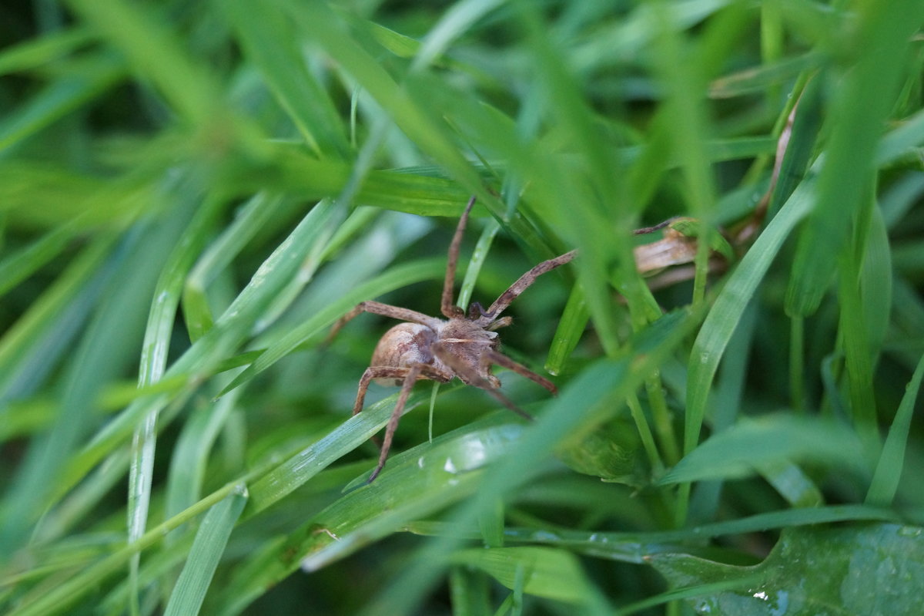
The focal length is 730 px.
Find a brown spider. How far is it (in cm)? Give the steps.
Location: (444, 341)
Edges: (353, 405), (574, 253)
Size in the image = sqrt((574 - 353)^2 + (405 - 253)^2) = 268 px
Actual size ≈ 3.2 cm
Depth = focal length * actual size / size in the image = 730 * 3.2 / 268 = 8.7 cm
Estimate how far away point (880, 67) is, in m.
0.050
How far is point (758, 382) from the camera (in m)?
0.099
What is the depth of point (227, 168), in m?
0.050
